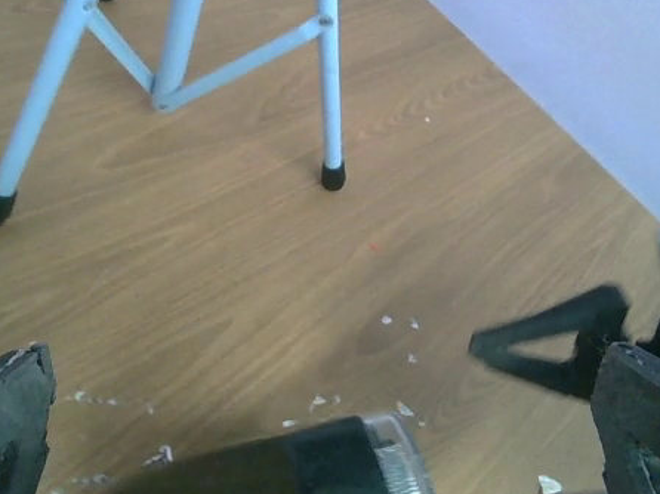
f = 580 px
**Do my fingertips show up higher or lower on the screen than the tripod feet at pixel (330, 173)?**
lower

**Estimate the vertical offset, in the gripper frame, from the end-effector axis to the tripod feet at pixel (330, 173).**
down by 0.121 m

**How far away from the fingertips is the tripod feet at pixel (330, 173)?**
0.356 m

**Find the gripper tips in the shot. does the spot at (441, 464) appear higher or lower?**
lower

